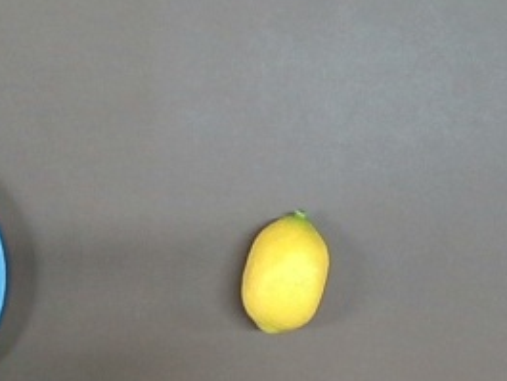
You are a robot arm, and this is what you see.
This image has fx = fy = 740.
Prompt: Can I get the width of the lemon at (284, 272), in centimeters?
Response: I'd say 6.1 centimeters.

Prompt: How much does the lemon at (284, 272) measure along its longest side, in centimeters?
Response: Probably 9.1 centimeters.

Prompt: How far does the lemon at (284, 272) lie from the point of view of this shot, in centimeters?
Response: Approximately 51.0 centimeters.

